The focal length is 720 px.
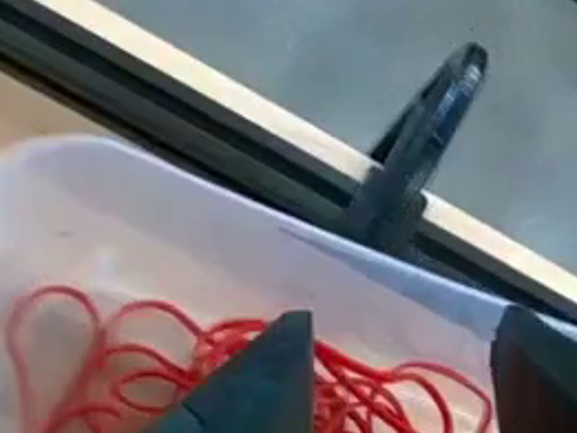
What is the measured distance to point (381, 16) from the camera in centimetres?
144.6

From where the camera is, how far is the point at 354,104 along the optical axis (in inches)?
52.89

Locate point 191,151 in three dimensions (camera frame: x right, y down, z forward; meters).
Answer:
(-0.033, -0.022, 0.250)

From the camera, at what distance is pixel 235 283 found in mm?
245

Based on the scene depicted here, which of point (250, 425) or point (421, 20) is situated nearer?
point (250, 425)

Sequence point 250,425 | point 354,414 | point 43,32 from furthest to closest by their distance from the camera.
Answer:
point 43,32, point 354,414, point 250,425

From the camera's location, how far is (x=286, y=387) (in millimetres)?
77

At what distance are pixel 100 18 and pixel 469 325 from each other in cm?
17.4

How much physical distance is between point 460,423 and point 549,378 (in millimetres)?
182

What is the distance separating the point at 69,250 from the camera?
23.5 cm

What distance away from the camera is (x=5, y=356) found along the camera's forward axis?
21.8cm

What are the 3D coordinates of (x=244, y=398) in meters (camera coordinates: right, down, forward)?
(-0.004, 0.019, 0.074)

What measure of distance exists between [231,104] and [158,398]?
3.99 inches

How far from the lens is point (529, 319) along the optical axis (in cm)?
9.5

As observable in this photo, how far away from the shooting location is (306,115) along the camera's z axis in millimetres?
1307

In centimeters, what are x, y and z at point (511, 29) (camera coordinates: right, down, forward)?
(49.2, -41.0, 153.9)

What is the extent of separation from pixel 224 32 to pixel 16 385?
117.4cm

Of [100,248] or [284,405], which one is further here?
[100,248]

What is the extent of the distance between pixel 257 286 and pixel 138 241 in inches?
1.67

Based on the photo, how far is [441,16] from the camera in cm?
149.2

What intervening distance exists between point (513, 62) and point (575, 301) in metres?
1.345

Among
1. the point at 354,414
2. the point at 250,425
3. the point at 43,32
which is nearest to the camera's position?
the point at 250,425
